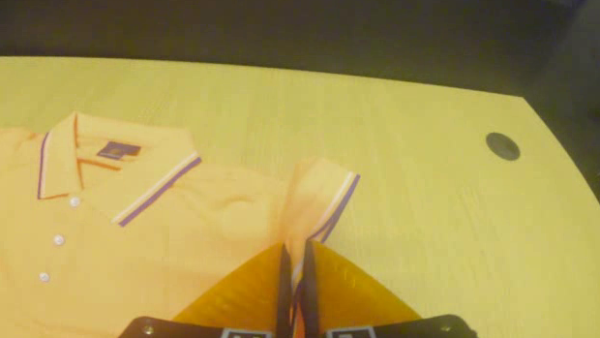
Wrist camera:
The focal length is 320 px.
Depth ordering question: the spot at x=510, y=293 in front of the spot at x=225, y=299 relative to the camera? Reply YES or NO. NO
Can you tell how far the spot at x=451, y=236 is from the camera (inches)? 9.8 in
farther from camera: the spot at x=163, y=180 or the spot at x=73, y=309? the spot at x=163, y=180
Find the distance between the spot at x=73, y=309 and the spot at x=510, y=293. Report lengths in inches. 13.9 in
